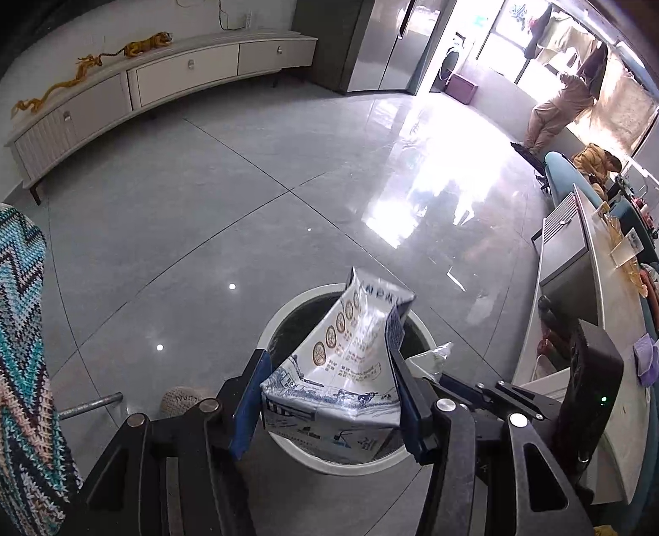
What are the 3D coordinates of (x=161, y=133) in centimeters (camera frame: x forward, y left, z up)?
(90.7, 77.4, 64.8)

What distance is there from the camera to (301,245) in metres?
0.708

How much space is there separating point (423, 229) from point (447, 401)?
0.855m

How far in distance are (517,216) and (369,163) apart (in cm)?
92.0

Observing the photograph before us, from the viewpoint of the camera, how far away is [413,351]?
350 millimetres

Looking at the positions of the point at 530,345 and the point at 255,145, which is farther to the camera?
the point at 255,145

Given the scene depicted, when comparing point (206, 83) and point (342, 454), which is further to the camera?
point (206, 83)

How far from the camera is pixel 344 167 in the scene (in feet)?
3.153

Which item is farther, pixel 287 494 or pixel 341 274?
pixel 341 274

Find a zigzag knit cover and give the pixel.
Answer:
(19, 355)

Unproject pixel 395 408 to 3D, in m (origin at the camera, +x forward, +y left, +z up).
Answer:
(0.083, -0.025, -0.051)

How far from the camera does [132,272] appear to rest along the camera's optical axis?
0.551m

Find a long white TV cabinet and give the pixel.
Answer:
(163, 76)

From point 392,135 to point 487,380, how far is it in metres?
1.221

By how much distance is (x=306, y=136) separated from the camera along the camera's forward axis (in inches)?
40.96

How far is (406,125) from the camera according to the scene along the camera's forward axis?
54.82 inches

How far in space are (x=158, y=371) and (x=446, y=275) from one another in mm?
844

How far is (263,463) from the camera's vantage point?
0.399 m

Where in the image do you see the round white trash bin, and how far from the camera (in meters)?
[289,308], 0.315 meters

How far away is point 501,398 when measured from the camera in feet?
0.519
